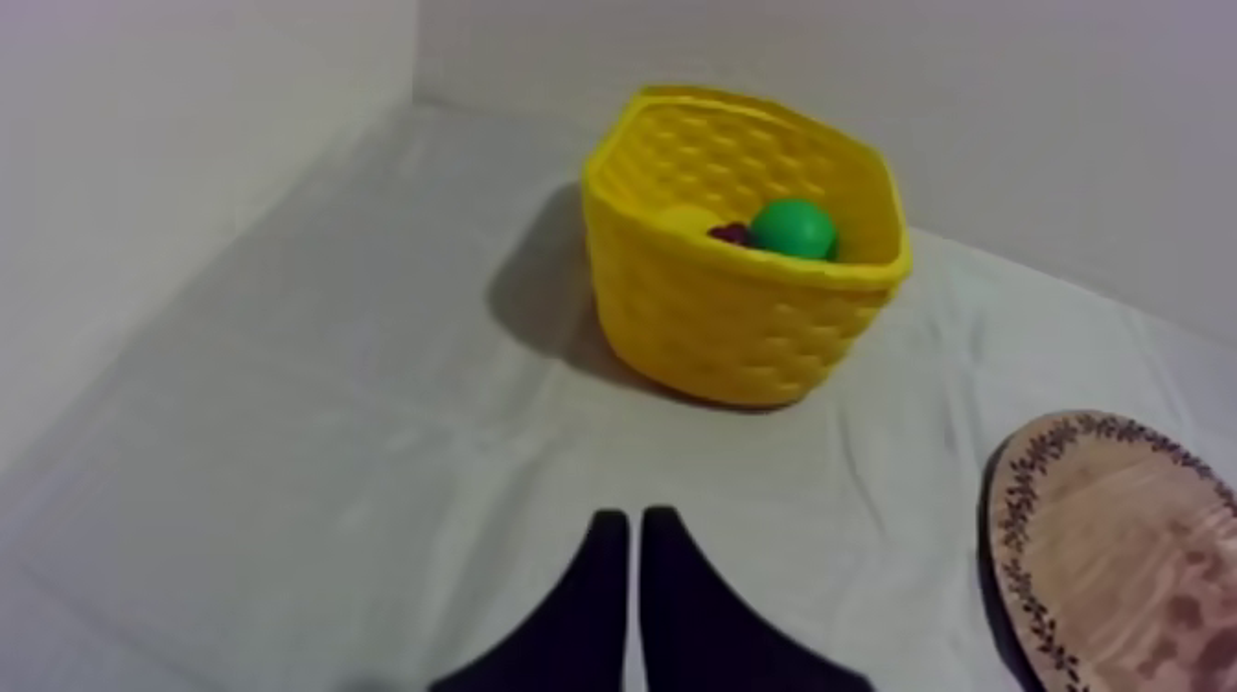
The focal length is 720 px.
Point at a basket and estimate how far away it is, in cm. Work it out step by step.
Position in the image: (746, 313)
Edges: (582, 184), (877, 312)
Apparent size = √((877 − 582)² + (312 − 184)²) = 322 px
Actual size ≈ 17.2 cm
Distance = focal length × actual size ÷ apparent size = 720 × 17.2 ÷ 322 = 38.5 cm
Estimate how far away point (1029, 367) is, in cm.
48.2
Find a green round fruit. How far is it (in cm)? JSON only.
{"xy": [792, 227], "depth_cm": 46.3}
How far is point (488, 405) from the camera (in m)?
0.392
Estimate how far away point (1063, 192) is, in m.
0.602
